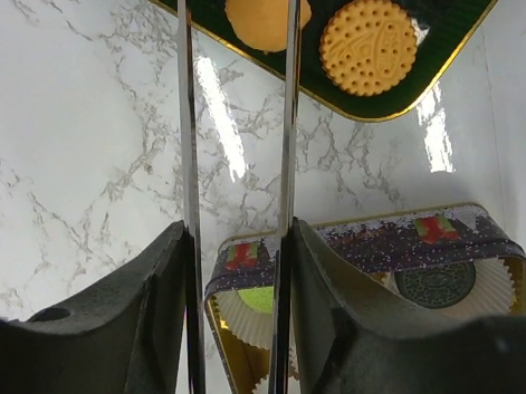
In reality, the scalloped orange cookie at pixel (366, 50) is 4.7 cm wide.
